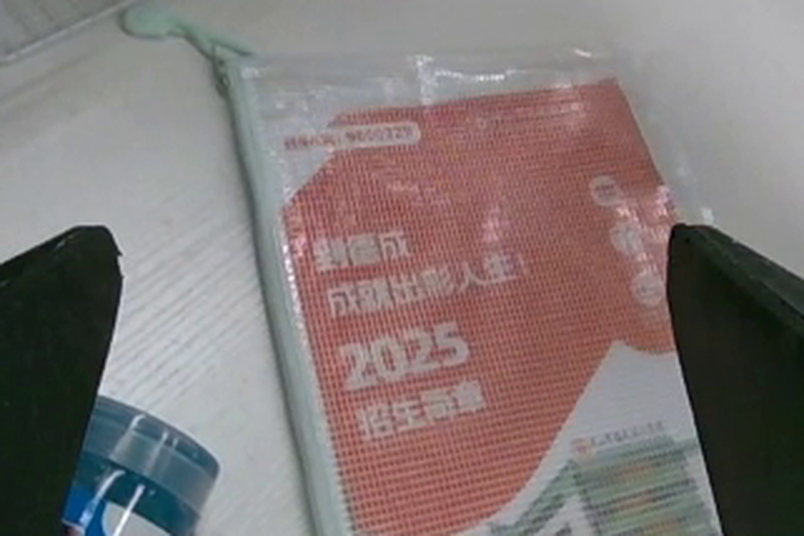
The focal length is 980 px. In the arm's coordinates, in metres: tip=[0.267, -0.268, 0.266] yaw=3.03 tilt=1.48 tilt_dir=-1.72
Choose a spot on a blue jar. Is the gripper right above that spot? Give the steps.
Blue jar: at (141, 489)
Going straight down, the gripper lands at: (193, 531)
Offset right in the picture ≈ -0.019 m
Offset up in the picture ≈ 0.009 m
Picture right, in the arm's axes = (cos(yaw), sin(yaw)) = (cos(3.03), sin(3.03)) = (-0.994, 0.111)
Picture up, in the arm's axes = (-sin(yaw), cos(yaw)) = (-0.111, -0.994)
Move = offset right · picture right + offset up · picture up = -0.019 · (-0.994, 0.111) + 0.009 · (-0.111, -0.994) = (0.018, -0.011) m
Target = tip + move = (0.267, -0.268) + (0.018, -0.011) = (0.285, -0.279) m
Distance to move = √(0.018² + (-0.011)²) = 0.021 m
Lined up (within 0.02 m)? 0.021 ≥ 0.02, so no
